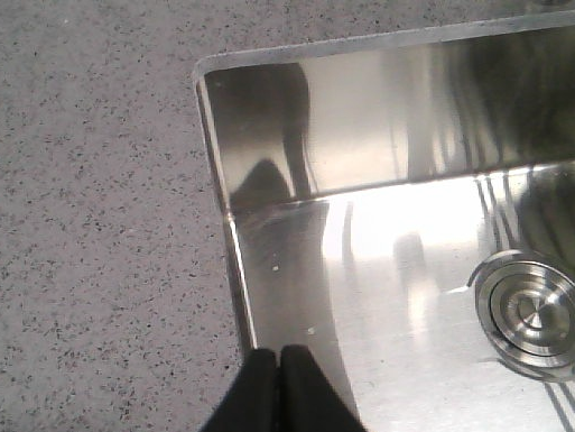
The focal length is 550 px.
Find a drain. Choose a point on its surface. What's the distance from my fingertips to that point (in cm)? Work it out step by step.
Where the fingertips would meet: at (276, 382), depth ≈ 12.0 cm
Drain: at (538, 320), depth ≈ 54.4 cm
Ahead = object depth - fingertip depth = 54.4 - 12.0 = 42.4 cm
Right of the fingertips ≈ 25.8 cm
Down from the fingertips ≈ 4.5 cm
Straight-line distance = sqrt(ahead^2 + right^2 + down^2) = sqrt(42.4^2 + 25.8^2 + 4.5^2) = 49.8 cm
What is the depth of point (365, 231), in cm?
57.8
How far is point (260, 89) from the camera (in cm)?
44.0
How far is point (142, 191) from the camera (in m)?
0.346
